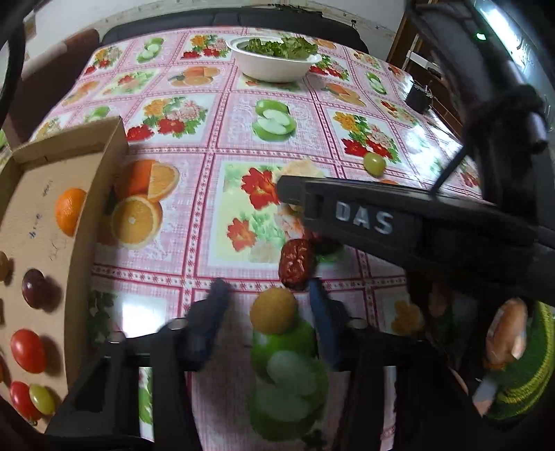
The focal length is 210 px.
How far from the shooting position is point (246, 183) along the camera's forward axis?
6.66 inches

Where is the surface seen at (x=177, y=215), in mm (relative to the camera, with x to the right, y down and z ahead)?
(-66, -9, 146)

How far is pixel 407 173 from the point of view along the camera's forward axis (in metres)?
0.214

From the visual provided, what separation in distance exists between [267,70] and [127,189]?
23.6 cm

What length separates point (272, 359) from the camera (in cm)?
10.8

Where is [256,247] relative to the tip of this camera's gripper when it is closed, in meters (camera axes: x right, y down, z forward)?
(-0.007, -0.021, 0.013)

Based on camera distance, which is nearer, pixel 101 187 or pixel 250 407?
pixel 250 407

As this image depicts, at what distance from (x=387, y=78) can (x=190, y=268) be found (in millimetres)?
589

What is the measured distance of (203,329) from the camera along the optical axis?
0.254 ft

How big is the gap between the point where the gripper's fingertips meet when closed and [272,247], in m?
0.026

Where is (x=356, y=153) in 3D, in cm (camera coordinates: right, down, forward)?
(9.9, -8.2, 21.3)

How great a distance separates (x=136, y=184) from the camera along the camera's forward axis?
15.4cm

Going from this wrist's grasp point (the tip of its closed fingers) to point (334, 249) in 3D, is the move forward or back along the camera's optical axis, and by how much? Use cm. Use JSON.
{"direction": "forward", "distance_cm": 1.9}

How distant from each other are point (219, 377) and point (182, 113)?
252 mm

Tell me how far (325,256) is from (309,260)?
0.026 m

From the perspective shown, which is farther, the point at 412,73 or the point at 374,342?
the point at 412,73

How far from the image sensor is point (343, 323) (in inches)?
3.15

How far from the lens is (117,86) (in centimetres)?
23.7

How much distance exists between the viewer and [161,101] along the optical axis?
0.218m

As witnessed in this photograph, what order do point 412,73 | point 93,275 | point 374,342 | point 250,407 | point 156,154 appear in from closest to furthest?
point 374,342 → point 250,407 → point 93,275 → point 156,154 → point 412,73

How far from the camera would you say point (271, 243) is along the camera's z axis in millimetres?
147

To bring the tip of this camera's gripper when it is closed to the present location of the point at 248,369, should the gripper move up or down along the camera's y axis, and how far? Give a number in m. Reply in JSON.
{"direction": "down", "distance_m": 0.047}

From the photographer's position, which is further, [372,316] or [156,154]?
[156,154]

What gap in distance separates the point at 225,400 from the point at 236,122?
242 millimetres

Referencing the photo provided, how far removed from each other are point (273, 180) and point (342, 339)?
0.135m

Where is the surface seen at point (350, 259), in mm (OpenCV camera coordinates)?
(61, 23, 148)

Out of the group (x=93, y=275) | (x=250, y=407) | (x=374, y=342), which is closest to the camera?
(x=374, y=342)
